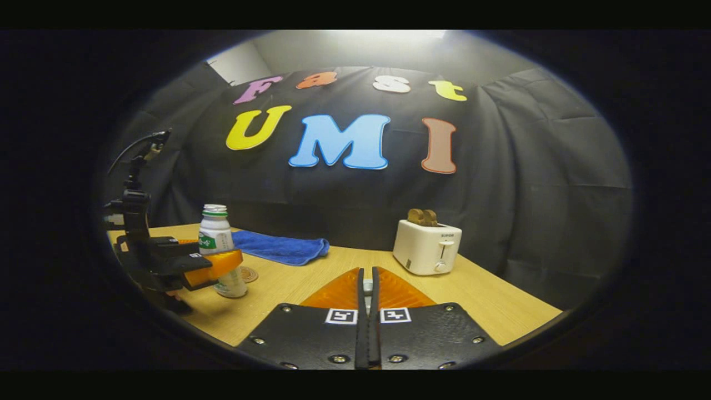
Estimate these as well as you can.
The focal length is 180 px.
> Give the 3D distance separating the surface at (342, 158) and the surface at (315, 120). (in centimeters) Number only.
24.4
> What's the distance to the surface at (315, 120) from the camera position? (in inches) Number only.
25.5
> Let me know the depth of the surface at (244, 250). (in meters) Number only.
0.425
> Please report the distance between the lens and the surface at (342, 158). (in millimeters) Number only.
619
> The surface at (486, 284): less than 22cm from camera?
no
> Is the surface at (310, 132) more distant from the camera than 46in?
no
